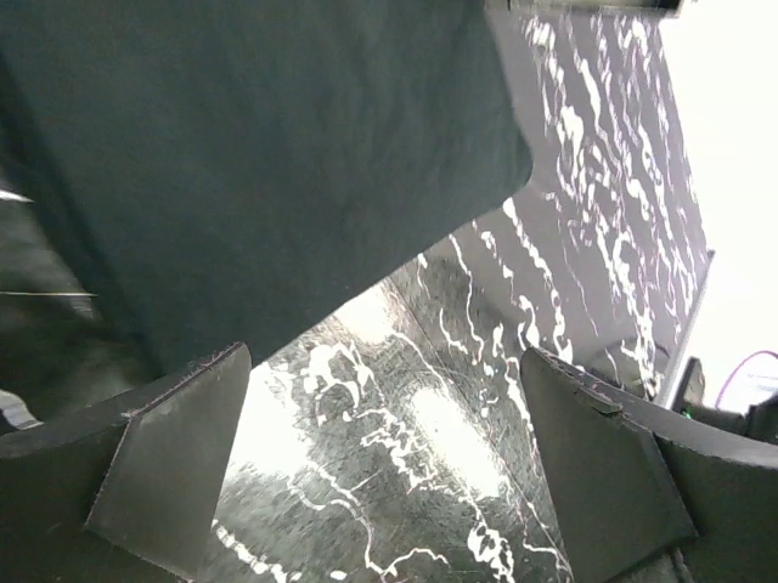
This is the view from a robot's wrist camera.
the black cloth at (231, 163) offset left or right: Left by 6.9 centimetres
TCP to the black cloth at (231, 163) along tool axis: 9.7 centimetres
